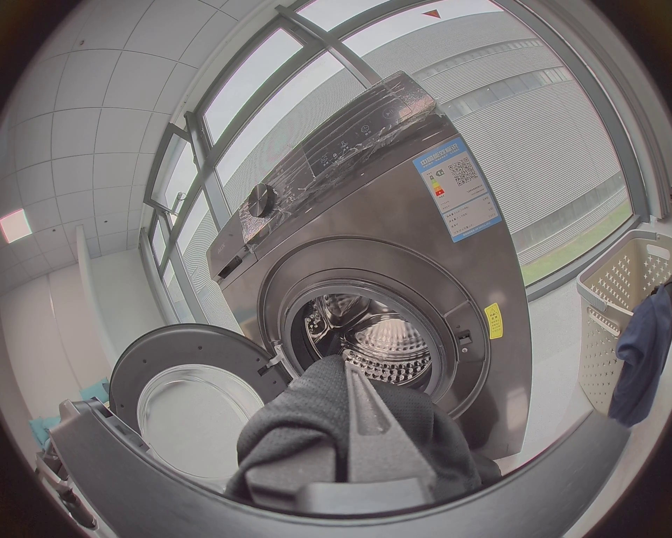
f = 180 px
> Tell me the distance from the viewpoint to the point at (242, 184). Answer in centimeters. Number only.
136.6
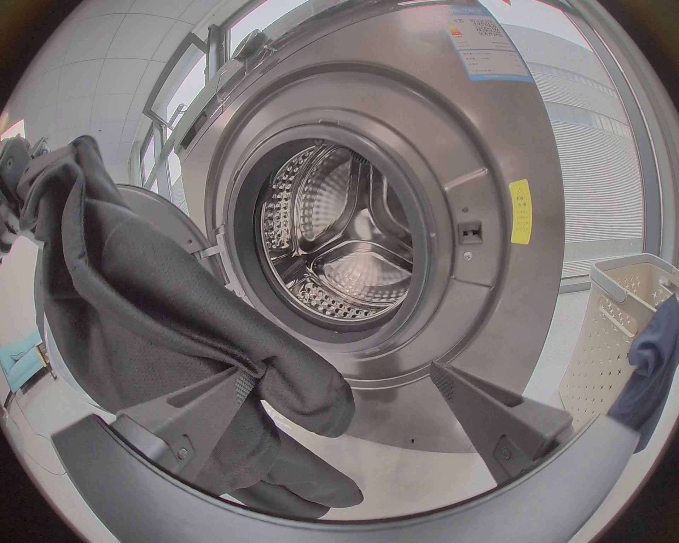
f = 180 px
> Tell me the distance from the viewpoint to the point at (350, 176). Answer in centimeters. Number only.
46.2
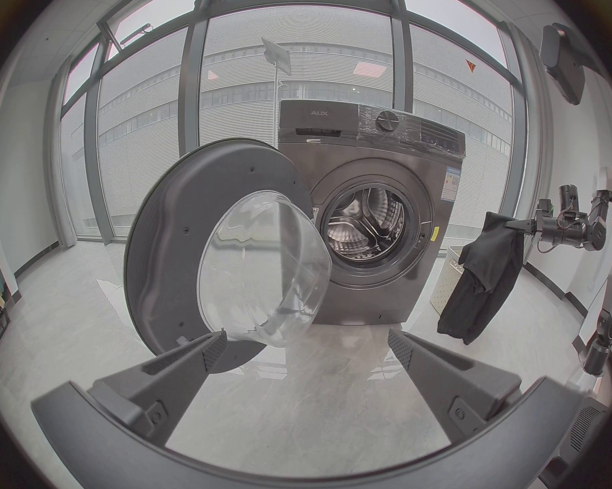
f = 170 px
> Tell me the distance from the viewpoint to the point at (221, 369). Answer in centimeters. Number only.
25.1
